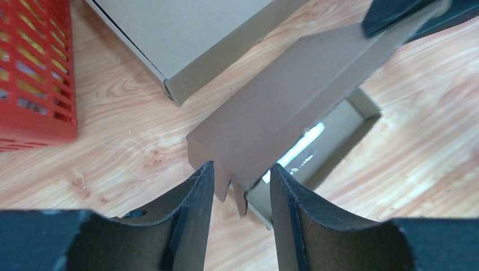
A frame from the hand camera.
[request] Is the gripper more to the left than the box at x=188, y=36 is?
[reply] no
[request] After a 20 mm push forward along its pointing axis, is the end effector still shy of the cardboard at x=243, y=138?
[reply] yes
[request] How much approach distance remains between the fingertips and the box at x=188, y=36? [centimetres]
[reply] 16.6 cm
